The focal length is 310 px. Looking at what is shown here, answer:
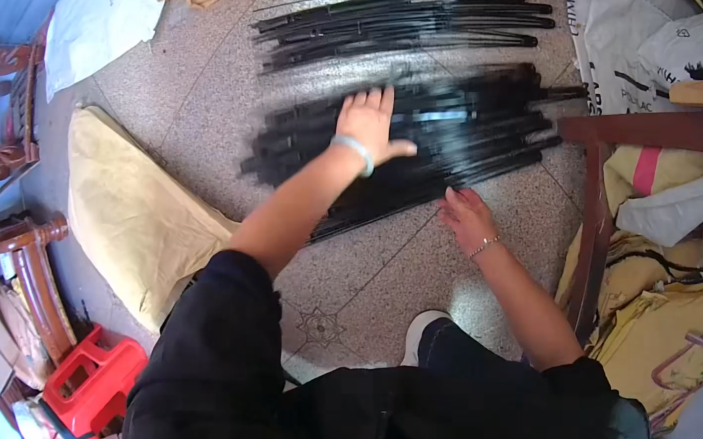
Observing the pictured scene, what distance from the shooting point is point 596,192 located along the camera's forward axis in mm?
353

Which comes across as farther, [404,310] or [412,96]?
[404,310]

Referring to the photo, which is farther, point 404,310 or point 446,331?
point 404,310

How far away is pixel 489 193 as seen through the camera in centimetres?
51.9

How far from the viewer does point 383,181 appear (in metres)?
0.537

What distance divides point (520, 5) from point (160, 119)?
826mm

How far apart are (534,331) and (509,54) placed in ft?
1.541

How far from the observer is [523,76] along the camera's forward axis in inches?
17.56

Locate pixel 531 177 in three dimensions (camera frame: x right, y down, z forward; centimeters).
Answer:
(33.2, -7.8, 49.2)

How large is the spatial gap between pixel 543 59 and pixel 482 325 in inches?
22.31

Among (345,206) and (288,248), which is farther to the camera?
(345,206)

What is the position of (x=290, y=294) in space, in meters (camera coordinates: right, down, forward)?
(-0.137, 0.163, 0.651)

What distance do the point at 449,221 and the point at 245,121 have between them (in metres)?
0.437

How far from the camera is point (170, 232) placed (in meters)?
0.526

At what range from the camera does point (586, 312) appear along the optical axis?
1.319 feet

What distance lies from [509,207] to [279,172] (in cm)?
43.7

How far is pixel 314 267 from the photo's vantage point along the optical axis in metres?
0.620

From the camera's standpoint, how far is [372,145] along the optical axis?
0.417 meters

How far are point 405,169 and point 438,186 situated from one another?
2.61 inches

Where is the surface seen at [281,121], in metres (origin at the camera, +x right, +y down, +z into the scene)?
(-0.128, -0.173, 0.519)

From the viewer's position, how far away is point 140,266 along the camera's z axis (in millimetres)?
462
